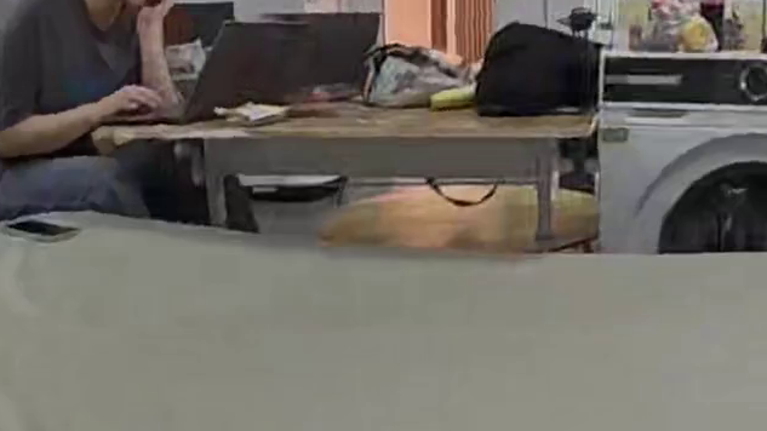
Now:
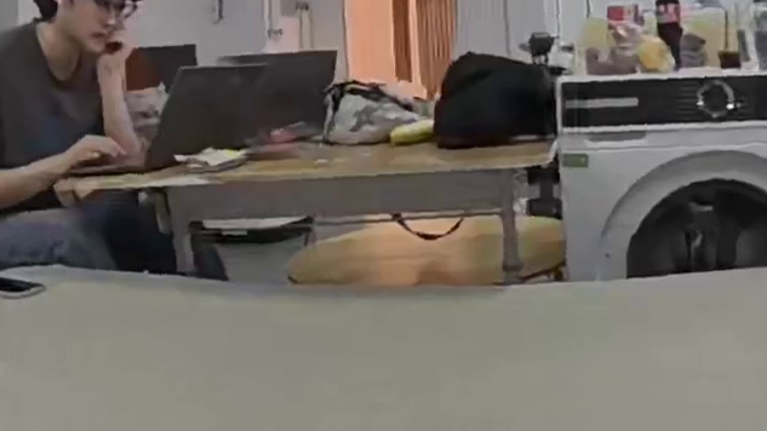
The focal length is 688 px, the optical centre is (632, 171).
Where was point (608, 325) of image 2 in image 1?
[638, 299]
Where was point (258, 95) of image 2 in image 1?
[301, 53]
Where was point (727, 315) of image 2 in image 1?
[758, 296]
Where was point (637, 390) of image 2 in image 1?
[668, 363]
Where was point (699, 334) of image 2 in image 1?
[730, 313]
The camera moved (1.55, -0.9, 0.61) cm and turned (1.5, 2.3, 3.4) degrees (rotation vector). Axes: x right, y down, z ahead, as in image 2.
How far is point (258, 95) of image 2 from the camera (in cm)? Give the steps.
Same point in image 1: (301, 53)
Lens distortion: too large to triangulate
Depth ≈ 132.2 cm
